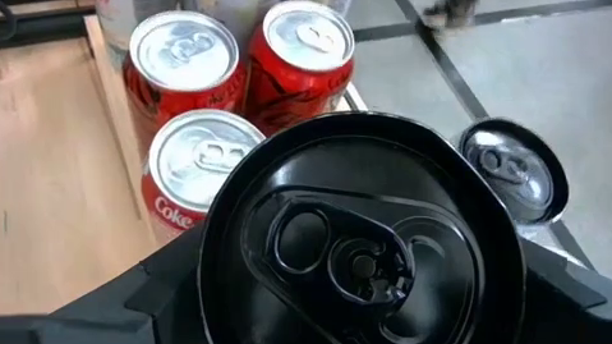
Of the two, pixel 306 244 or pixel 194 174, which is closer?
pixel 306 244

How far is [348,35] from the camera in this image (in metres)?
0.245

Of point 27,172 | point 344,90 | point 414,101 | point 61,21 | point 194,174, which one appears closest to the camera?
point 194,174

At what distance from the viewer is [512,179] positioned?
181mm

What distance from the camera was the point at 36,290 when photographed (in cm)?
29.6

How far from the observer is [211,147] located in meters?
0.189

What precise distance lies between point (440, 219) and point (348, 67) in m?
0.181

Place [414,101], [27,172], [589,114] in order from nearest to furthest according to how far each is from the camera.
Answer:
[27,172] → [414,101] → [589,114]

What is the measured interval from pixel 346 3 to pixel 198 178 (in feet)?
0.570

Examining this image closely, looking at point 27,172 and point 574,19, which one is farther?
point 574,19

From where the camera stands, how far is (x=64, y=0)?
1.333 feet

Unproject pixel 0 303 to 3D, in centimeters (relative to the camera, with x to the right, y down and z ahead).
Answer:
(-21.1, 9.1, 28.8)

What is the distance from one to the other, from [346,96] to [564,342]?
0.374 m

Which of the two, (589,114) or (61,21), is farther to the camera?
(589,114)

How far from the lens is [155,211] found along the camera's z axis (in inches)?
7.37

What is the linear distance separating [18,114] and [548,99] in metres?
1.989

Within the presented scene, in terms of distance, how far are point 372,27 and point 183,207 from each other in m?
1.775

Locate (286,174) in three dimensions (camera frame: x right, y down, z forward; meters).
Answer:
(-0.003, 0.000, 0.076)

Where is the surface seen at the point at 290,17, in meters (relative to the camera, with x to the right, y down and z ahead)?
(-0.009, -0.091, 0.242)

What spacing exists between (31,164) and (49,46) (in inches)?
5.02

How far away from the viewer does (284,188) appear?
0.247 feet

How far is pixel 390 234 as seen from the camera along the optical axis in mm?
68

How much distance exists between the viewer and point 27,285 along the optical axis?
11.67 inches
